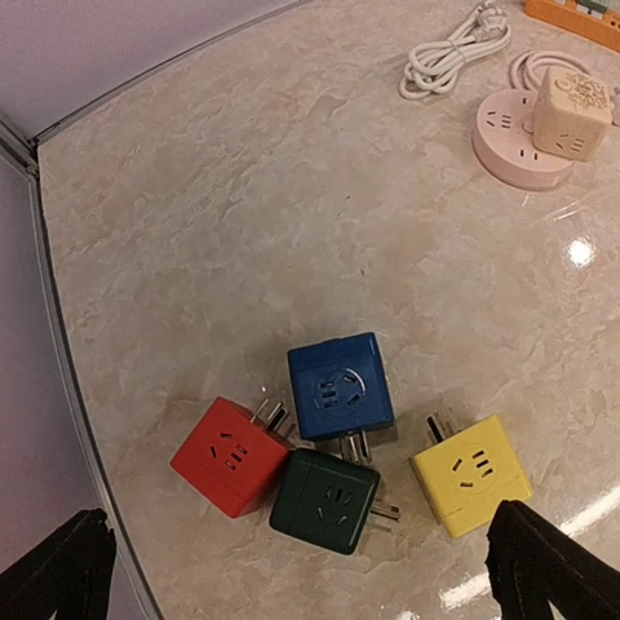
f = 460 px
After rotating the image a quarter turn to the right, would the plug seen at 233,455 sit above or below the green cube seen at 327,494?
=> above
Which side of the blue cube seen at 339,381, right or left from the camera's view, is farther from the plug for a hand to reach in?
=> right
